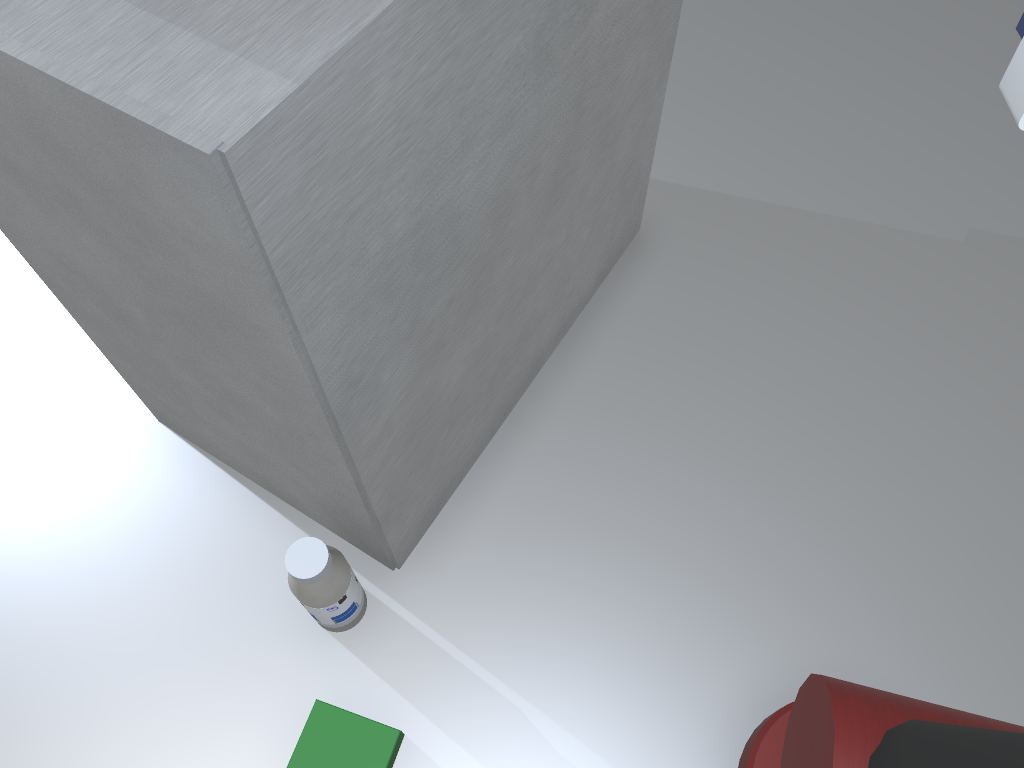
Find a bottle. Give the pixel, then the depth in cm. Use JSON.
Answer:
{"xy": [325, 584], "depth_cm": 56.9}

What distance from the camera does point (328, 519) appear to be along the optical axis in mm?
658

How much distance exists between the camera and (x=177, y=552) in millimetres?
685

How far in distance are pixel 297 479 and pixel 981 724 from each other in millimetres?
469

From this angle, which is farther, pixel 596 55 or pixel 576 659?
pixel 576 659

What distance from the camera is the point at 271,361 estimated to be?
0.417 m

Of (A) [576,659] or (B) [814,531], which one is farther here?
(B) [814,531]

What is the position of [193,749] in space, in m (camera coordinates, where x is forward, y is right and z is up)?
(0.606, -0.239, -0.275)

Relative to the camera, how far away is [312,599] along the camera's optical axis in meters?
0.574

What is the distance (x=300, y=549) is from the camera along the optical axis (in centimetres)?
56.0

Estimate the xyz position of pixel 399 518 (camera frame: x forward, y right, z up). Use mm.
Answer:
(615, -86, -102)

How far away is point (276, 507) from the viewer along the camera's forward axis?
70.5 cm

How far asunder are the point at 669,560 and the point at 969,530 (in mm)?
259

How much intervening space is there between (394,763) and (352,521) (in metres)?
0.182

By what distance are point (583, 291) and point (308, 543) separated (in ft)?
1.185

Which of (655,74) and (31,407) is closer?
(655,74)

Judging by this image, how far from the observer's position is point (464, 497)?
70.7 centimetres

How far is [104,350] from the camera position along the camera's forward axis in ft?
2.082
